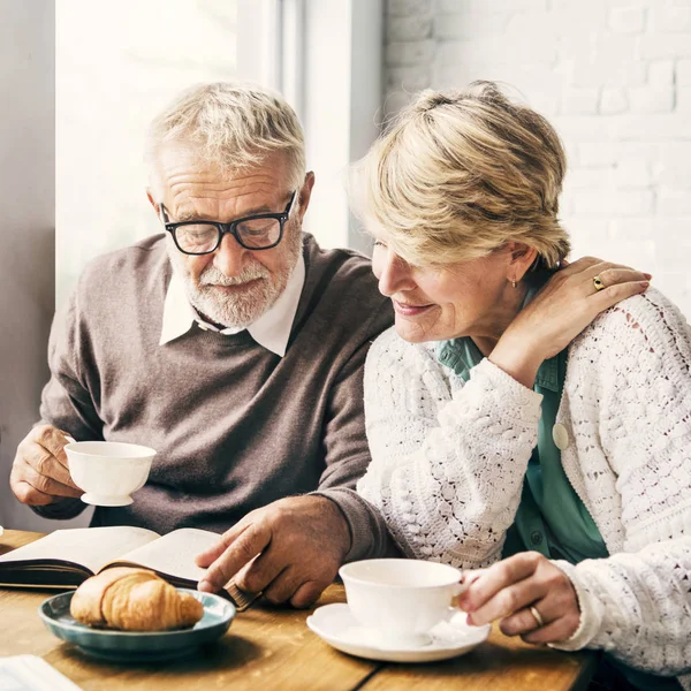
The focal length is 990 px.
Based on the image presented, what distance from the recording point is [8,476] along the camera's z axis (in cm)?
212

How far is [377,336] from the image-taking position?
1.89m

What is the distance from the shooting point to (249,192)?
1.76 m

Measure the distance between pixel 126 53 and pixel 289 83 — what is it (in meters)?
0.74

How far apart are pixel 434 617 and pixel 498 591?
0.29 feet

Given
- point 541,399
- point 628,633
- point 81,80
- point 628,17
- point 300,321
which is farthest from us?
point 628,17

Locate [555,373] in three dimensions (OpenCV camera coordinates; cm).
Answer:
(32, 4, 152)

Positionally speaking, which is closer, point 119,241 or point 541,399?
point 541,399

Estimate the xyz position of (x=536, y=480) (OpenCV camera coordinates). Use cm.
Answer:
(30, 21, 156)

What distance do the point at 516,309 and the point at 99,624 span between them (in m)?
0.86

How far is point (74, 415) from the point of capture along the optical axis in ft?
6.61

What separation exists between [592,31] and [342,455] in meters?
1.91

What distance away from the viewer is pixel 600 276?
149 cm

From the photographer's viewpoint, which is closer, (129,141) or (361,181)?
(361,181)

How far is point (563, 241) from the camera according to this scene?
1.59 meters

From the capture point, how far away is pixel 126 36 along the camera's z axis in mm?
2604

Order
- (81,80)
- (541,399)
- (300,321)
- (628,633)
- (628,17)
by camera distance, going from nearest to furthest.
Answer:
(628,633) < (541,399) < (300,321) < (81,80) < (628,17)

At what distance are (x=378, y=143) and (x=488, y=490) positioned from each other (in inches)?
22.6

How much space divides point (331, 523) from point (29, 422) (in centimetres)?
105

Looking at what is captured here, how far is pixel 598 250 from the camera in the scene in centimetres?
311

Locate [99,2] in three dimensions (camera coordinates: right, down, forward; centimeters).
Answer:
(-62, -86, 248)

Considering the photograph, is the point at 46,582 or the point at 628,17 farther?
the point at 628,17

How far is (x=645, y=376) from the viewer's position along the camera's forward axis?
138 cm
